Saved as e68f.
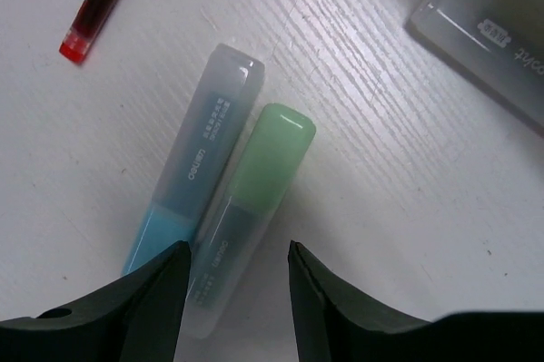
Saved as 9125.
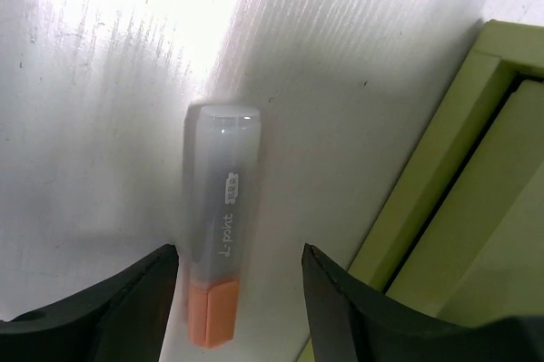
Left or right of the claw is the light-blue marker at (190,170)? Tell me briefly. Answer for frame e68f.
I'm going with left.

